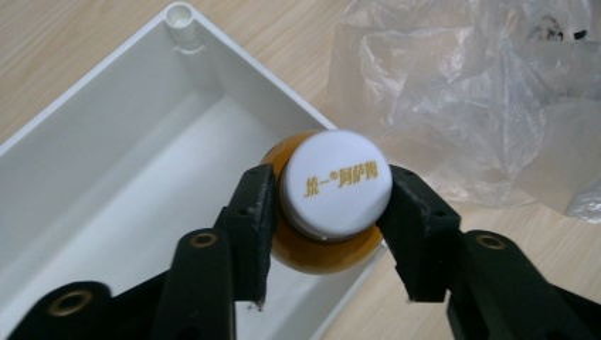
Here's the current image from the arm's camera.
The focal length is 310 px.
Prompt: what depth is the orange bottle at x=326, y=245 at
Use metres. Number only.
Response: 0.104

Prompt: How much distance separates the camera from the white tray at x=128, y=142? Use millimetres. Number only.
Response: 240

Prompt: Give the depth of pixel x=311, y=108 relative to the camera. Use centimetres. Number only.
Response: 18.1

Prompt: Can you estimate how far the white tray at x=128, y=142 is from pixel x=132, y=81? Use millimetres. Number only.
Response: 58

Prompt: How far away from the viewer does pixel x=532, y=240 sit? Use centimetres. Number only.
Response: 25.2

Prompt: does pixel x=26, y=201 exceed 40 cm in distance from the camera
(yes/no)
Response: No

